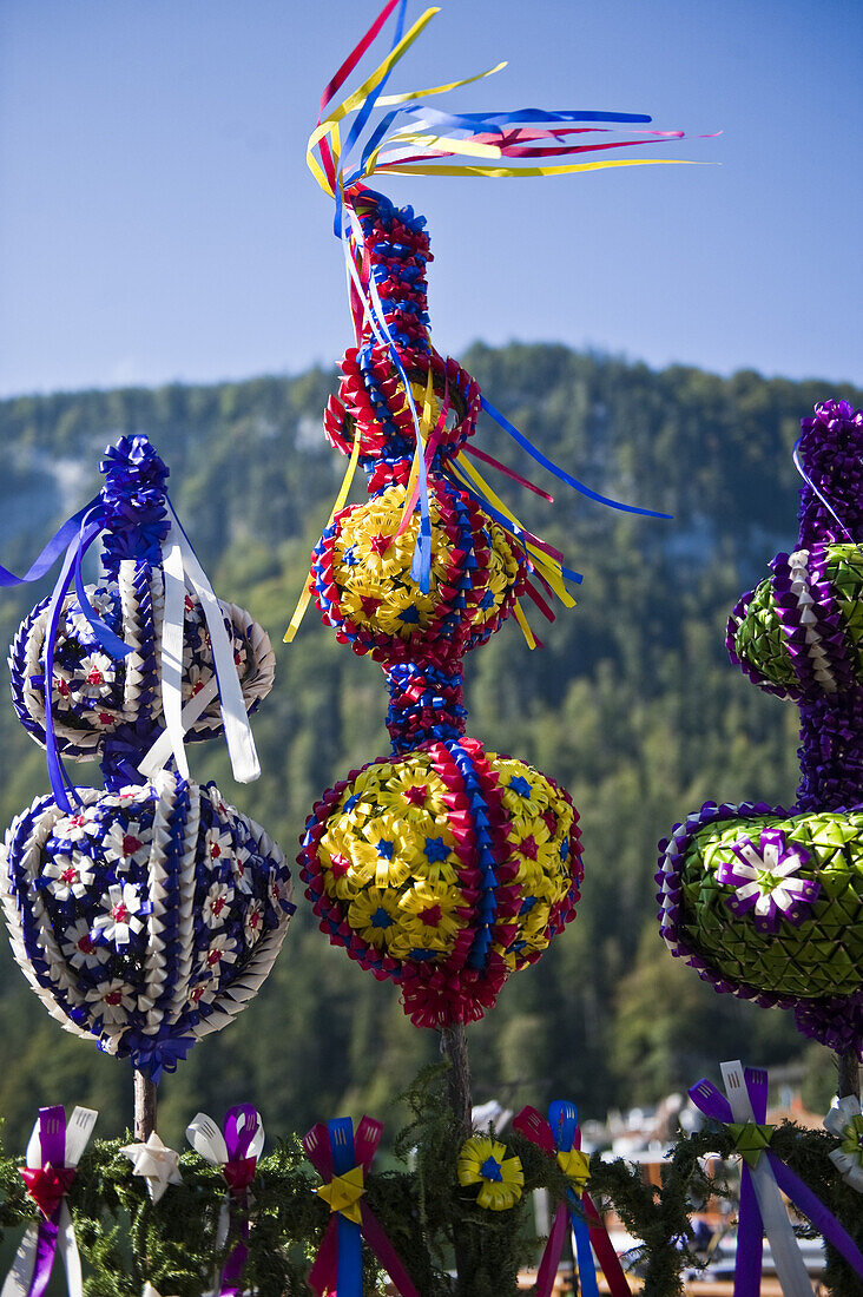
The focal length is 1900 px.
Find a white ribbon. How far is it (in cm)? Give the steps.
Pixel: (171, 666)
Edges: (171, 508), (239, 781)
Span in the image = √((239 - 171)² + (781 - 508)²) = 281 px
Physical span ≈ 23.8 cm
Distance = focal length · physical span / span in the image = 1900 · 23.8 / 281 = 160.9 cm
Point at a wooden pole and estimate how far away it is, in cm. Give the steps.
Pixel: (459, 1074)
Edges: (452, 1026), (466, 1138)
Span in the image = √((466 - 452)² + (1138 - 1026)²) = 113 px
Physical span ≈ 9.8 cm
Distance = focal length · physical span / span in the image = 1900 · 9.8 / 113 = 164.8 cm
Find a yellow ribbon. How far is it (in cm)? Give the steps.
Pixel: (520, 171)
Edges: (381, 171), (697, 164)
Span in the image = √((697 - 381)² + (171 - 164)²) = 316 px
Physical span ≈ 29.2 cm
Distance = focal length · physical span / span in the image = 1900 · 29.2 / 316 = 175.6 cm
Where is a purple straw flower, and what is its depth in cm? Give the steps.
Pixel: (769, 881)
Edges: (737, 841), (799, 922)
Span in the image = √((799 - 737)² + (922 - 841)²) = 102 px
Physical span ≈ 8.4 cm
Distance = focal length · physical span / span in the image = 1900 · 8.4 / 102 = 156.5 cm
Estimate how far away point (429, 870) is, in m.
1.553
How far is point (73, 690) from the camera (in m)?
1.632
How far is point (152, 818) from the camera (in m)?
1.552
